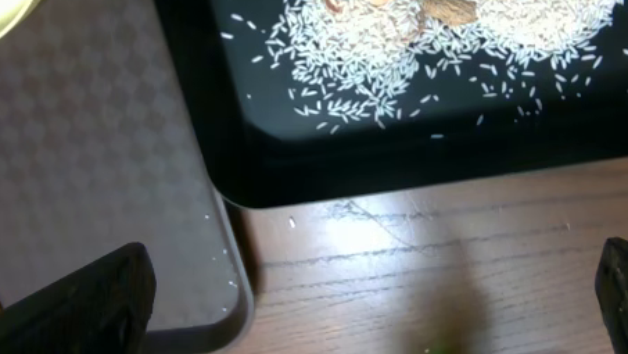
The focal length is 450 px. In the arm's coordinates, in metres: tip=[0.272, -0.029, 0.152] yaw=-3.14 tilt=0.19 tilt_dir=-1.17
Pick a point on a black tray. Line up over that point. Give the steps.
Black tray: at (279, 164)
Where the gripper would land: (389, 105)
Gap right in the picture: about -0.064 m
Gap up in the picture: about -0.037 m
Picture right, in the arm's axes = (cos(yaw), sin(yaw)) = (cos(-3.14), sin(-3.14)) = (-1.000, -0.002)
Picture up, in the arm's axes = (-sin(yaw), cos(yaw)) = (0.002, -1.000)
Move = gap right * picture right + gap up * picture up = -0.064 * (-1.000, -0.002) + (-0.037) * (0.002, -1.000) = (0.064, 0.037) m
Goal = tip + move = (0.272, -0.029) + (0.064, 0.037) = (0.336, 0.008) m
Distance to move = sqrt(0.064^2 + 0.037^2) = 0.074 m
Lined up already (within 0.02 m)? 0.074 >= 0.02, so no
